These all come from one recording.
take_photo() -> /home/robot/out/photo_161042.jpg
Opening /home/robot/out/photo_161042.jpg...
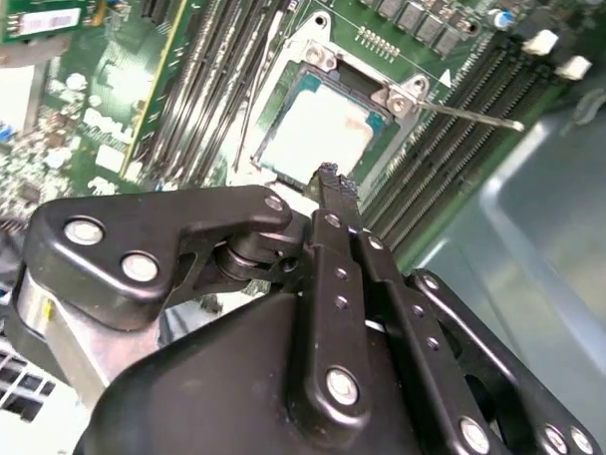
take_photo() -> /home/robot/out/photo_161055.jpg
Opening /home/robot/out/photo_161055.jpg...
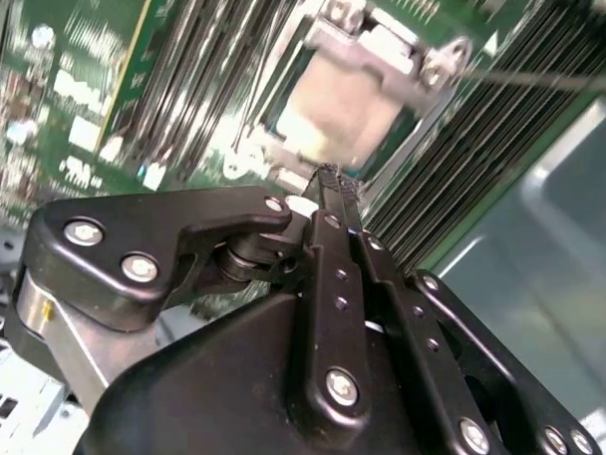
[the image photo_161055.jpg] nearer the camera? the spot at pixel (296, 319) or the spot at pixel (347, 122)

The spot at pixel (296, 319)

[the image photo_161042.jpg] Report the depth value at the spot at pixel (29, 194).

Approximately 0.228 m

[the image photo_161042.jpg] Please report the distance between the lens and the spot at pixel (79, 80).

Approximately 0.193 m

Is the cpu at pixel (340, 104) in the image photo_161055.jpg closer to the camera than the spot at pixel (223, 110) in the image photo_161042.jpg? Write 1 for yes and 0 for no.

1

